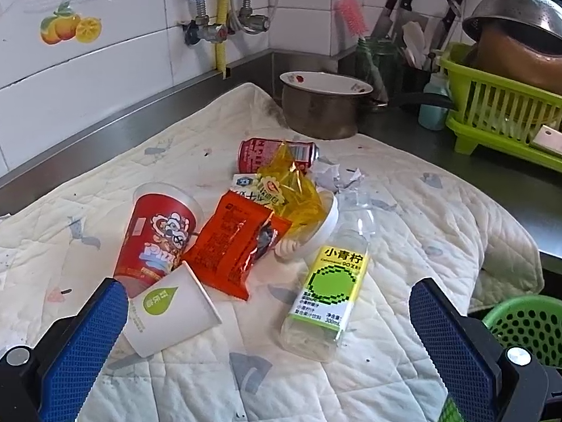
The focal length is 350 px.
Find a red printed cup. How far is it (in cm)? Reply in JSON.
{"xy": [166, 216], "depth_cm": 36.4}
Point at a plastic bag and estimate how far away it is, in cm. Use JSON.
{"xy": [242, 229], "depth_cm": 37.1}
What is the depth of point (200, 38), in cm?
58.3
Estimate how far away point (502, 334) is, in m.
0.425
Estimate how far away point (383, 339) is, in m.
0.306
